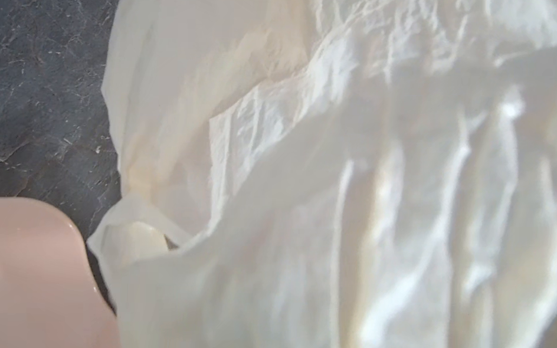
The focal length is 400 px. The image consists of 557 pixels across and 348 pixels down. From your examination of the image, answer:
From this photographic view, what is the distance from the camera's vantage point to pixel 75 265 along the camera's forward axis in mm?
198

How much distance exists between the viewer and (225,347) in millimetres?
85

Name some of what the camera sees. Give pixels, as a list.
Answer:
- bag (372, 122)

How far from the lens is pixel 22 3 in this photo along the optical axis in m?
0.226

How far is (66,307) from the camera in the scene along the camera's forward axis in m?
0.210

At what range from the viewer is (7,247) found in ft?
0.634

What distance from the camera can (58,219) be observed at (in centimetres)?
18.3

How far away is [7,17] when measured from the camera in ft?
0.730

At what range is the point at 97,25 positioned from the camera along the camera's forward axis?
0.251 meters

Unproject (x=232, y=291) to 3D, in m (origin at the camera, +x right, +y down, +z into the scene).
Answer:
(-0.016, 0.036, 0.141)
